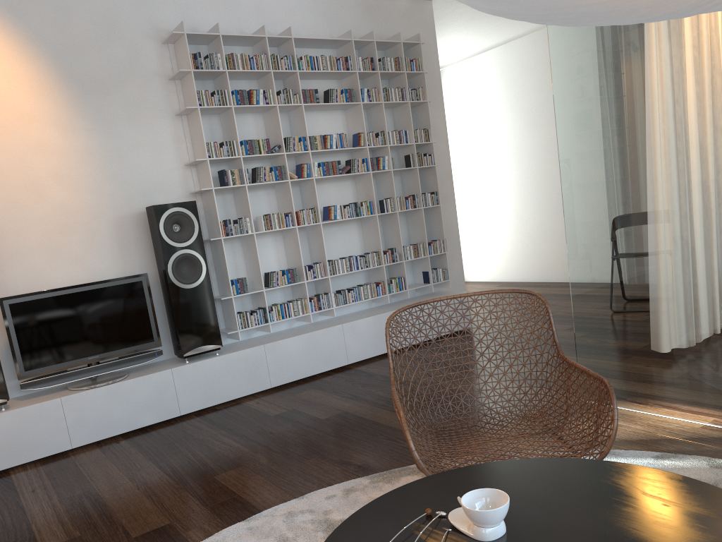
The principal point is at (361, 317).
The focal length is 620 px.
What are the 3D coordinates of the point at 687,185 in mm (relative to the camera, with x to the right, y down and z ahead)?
(1329, -539, 2536)

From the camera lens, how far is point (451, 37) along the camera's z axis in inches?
260

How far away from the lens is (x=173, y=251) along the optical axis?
387 centimetres

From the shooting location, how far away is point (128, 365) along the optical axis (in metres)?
3.88

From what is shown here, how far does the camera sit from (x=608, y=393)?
6.72 feet

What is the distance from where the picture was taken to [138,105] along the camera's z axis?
4015mm

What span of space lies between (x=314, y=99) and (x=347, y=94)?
0.30 metres

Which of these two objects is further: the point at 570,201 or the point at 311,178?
the point at 311,178

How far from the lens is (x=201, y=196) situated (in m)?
4.27

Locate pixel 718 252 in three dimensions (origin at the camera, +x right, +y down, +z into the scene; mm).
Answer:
(1430, -262, 2492)

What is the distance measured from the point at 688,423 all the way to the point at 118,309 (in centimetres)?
317

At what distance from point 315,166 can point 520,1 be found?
3339 millimetres

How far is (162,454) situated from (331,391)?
1.16m

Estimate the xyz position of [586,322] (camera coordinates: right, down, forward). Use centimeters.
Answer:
(111, 2, 308)

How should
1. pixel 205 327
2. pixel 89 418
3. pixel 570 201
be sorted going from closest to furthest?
pixel 570 201 → pixel 89 418 → pixel 205 327

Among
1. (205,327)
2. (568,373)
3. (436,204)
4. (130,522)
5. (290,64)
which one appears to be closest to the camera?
(568,373)

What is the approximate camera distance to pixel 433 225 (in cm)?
534

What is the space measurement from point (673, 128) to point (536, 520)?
200cm

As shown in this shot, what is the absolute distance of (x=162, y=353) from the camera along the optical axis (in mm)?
4003

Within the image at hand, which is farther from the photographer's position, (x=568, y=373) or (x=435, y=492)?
(x=568, y=373)

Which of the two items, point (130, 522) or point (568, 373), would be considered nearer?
point (568, 373)

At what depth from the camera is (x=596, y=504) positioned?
1230mm

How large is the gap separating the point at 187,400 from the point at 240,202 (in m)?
1.41
